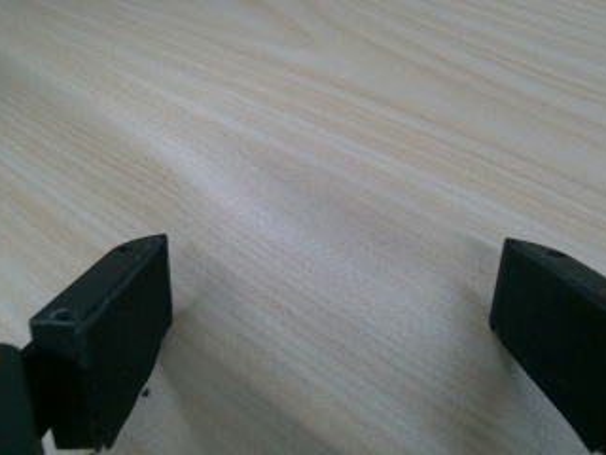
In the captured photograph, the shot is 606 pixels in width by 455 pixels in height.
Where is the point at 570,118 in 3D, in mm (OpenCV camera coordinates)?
(89, -36, 139)

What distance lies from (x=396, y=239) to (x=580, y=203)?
5.7 centimetres

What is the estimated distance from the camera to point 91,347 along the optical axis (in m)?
0.056

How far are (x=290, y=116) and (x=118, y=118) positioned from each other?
0.188 ft

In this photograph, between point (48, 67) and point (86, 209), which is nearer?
point (86, 209)

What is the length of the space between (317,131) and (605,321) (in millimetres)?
93

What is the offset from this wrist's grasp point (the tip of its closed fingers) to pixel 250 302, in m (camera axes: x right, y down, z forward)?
(-0.019, 0.013, -0.007)

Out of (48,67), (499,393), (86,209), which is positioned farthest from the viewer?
(48,67)

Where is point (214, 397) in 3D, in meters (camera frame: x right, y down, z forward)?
(-0.020, 0.039, 0.095)

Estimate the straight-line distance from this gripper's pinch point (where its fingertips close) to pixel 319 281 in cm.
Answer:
0.9

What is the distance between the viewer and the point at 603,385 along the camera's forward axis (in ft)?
0.208

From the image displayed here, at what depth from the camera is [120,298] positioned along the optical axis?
66 millimetres

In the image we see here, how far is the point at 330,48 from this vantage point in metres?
0.153

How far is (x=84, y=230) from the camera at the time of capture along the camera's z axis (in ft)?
0.376

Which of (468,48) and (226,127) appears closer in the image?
(226,127)

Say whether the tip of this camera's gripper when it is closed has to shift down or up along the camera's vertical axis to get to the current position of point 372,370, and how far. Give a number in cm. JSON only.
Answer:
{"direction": "down", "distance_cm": 2.8}

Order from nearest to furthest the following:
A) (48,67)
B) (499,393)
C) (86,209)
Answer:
(499,393) < (86,209) < (48,67)

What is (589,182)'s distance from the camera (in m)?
0.126

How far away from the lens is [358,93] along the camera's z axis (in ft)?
0.467

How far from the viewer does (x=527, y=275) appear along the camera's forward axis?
80 mm

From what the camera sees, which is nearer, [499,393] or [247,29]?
[499,393]

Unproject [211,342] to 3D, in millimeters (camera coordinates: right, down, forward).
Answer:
(-23, 28, 101)

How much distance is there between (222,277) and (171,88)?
74 mm

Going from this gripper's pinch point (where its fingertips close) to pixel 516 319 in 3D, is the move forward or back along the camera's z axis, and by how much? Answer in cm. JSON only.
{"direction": "back", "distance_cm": 2.9}

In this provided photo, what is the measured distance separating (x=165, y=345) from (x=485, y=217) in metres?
0.094

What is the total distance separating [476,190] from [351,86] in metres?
0.055

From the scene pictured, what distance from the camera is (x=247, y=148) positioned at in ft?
0.426
